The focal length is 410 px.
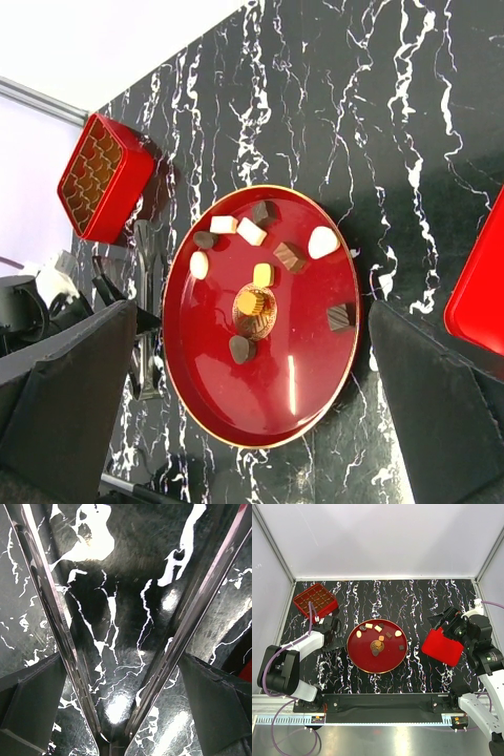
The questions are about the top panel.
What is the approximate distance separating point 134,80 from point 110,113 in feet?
0.306

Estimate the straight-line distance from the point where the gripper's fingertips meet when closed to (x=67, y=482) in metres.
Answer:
0.076

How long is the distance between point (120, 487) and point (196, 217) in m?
0.418

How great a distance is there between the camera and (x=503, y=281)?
1.082 ft

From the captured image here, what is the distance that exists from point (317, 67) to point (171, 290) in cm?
35.1

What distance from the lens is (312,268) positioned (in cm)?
45.4

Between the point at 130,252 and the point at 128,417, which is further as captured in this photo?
the point at 130,252

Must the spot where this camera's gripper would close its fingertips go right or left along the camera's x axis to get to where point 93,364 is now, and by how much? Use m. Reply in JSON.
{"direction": "left", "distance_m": 0.043}

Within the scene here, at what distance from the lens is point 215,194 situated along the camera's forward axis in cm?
59.1

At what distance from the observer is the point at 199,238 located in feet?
1.832

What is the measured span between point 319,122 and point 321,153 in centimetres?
4.1

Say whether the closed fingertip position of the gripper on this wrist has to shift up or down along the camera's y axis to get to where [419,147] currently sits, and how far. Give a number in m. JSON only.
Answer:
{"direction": "up", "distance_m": 0.124}

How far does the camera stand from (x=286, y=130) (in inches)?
20.47

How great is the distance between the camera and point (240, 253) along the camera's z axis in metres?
0.533

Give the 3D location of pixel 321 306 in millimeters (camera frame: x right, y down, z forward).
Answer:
(74, 58, 438)

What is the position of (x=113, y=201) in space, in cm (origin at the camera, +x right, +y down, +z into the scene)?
(-23.4, -8.6, 70.0)

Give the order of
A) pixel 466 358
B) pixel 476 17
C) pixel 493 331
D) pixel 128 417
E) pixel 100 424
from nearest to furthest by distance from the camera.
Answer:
pixel 466 358 → pixel 100 424 → pixel 493 331 → pixel 476 17 → pixel 128 417

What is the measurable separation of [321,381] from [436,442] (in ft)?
1.121

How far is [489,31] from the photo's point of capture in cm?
37.6

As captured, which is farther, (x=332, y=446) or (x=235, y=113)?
(x=235, y=113)

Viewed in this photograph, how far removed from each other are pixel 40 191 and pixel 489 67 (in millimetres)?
847

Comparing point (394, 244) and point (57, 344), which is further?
point (394, 244)

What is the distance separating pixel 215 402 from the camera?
1.690 feet

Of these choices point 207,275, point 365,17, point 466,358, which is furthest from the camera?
point 207,275

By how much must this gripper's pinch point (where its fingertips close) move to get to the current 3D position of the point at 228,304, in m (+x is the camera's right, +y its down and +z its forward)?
(-0.030, 0.047, 0.382)

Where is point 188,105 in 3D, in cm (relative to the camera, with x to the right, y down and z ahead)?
(-10.4, -23.9, 67.4)

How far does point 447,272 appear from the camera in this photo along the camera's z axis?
0.364m
